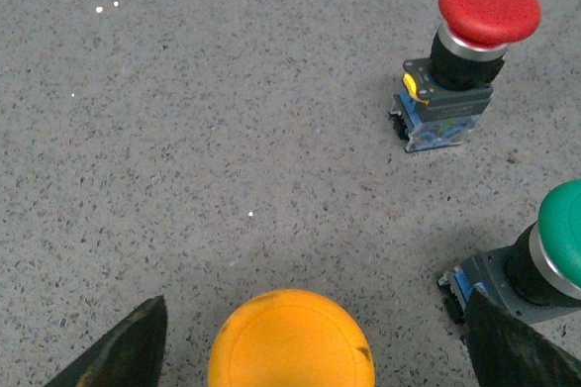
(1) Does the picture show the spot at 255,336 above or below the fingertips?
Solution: below
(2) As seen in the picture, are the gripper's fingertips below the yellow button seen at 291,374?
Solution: no
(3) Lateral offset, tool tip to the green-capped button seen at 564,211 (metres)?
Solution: right: 0.071
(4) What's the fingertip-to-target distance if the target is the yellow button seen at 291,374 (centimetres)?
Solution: 2.2
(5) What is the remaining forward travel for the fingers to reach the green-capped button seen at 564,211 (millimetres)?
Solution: 17
